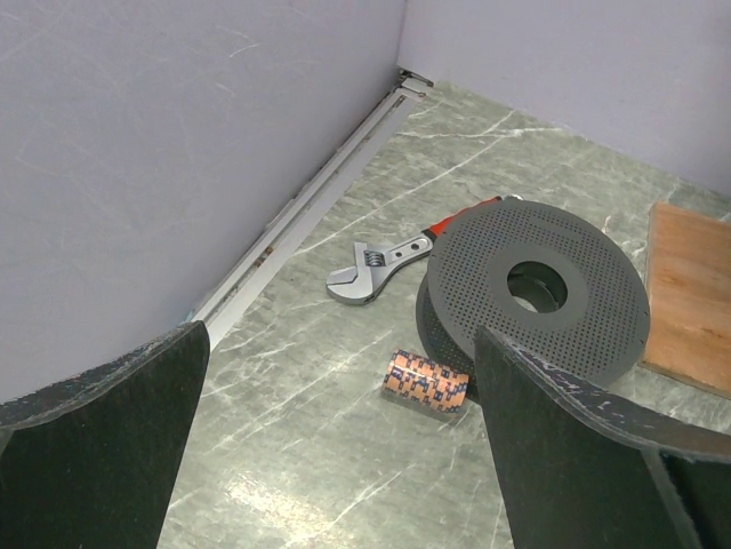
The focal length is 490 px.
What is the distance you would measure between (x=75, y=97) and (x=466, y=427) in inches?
15.02

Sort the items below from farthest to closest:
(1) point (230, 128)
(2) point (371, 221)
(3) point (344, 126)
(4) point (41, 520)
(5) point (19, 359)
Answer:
1. (3) point (344, 126)
2. (2) point (371, 221)
3. (1) point (230, 128)
4. (5) point (19, 359)
5. (4) point (41, 520)

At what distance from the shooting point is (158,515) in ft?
0.371

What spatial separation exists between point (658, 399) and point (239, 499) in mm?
387

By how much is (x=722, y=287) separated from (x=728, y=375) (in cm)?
10.5

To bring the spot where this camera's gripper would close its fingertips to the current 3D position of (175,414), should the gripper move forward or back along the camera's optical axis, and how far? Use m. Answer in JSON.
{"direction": "back", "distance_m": 0.027}

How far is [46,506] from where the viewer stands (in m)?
0.072

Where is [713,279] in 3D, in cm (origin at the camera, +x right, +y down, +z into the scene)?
(37.2, 0.6, 52.6)

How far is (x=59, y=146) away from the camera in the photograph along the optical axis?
11.57 inches

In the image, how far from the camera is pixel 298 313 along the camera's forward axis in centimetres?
48.2

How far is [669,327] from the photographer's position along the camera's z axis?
490 mm

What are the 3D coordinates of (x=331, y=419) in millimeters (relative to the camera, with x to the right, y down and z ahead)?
(-29, 126, 428)

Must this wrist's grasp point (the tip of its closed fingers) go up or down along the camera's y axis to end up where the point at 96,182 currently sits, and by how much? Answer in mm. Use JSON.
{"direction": "up", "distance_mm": 81}

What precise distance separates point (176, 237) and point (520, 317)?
1.007 feet

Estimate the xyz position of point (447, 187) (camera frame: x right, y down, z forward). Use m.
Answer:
(0.097, -0.104, 0.589)

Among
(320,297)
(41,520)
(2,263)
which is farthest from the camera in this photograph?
(320,297)

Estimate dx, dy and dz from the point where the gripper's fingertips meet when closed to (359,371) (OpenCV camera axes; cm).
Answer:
(0.2, 7.0, 30.4)

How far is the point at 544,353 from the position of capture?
1.324 feet

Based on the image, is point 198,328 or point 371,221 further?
point 371,221

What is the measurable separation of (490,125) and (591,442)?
63.7cm

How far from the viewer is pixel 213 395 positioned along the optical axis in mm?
431

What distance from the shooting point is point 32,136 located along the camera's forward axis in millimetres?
276

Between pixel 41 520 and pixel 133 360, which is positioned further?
pixel 133 360

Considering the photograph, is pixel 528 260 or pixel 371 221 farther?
pixel 371 221

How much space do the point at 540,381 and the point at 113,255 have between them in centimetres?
36.0

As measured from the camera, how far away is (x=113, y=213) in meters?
0.355

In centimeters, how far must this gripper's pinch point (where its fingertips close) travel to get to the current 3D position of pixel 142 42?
26.9
